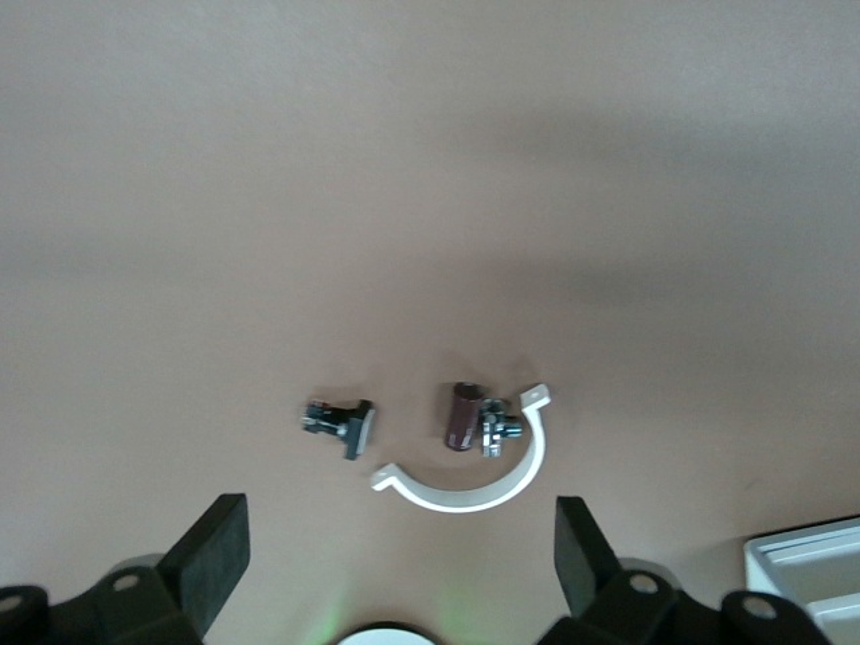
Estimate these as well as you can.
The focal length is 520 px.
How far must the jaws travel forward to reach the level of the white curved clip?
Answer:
364 millimetres.
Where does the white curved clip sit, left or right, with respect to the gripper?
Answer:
Looks like right.
